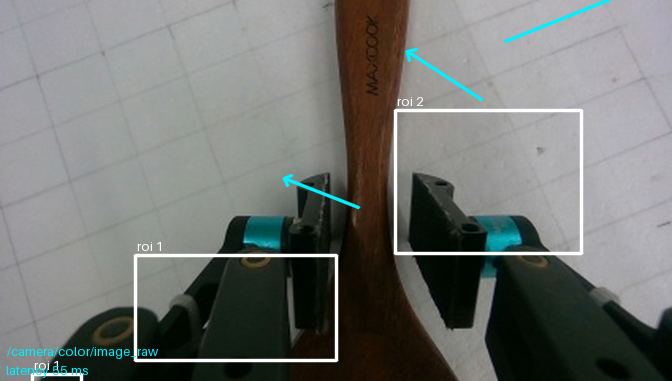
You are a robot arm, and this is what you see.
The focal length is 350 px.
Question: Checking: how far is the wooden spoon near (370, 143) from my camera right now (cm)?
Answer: 9.0 cm from the camera.

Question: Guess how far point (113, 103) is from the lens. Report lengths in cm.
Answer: 11.6 cm or so.

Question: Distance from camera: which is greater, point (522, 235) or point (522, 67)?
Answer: My answer is point (522, 67).

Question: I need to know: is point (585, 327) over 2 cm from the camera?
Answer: yes

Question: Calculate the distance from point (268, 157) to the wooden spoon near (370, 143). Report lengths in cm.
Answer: Approximately 3.8 cm.

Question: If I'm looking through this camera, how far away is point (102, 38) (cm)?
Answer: It's roughly 11.8 cm from the lens.

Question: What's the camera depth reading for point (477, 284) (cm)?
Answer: 7.0 cm.

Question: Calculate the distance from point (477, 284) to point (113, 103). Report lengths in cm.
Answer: They're about 12.4 cm apart.

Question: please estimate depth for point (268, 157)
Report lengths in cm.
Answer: About 11.2 cm.

